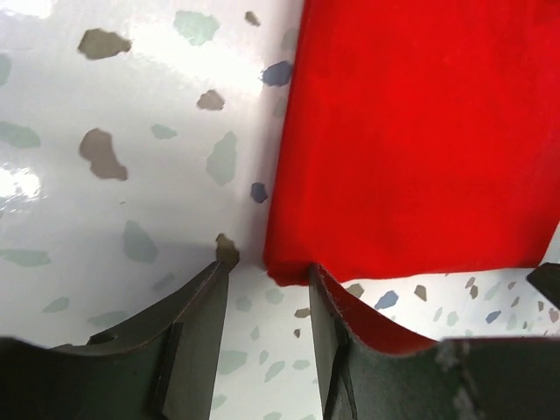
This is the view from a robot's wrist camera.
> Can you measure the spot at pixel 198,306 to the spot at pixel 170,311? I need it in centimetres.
0.8 cm.
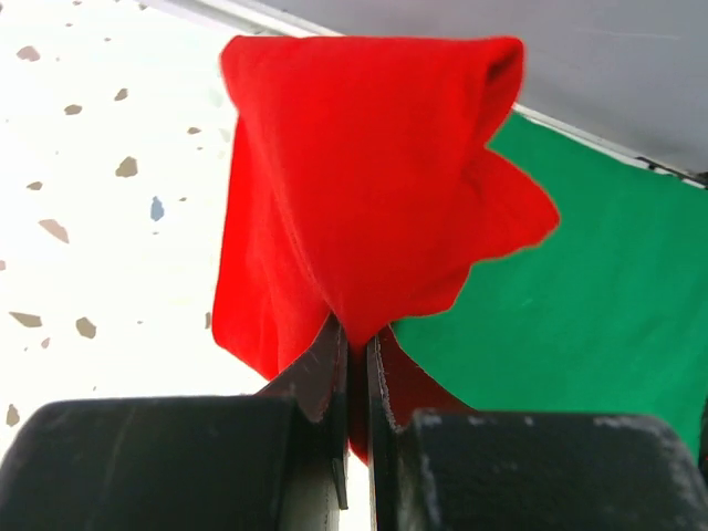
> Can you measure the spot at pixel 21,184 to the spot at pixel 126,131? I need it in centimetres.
9.0 cm.
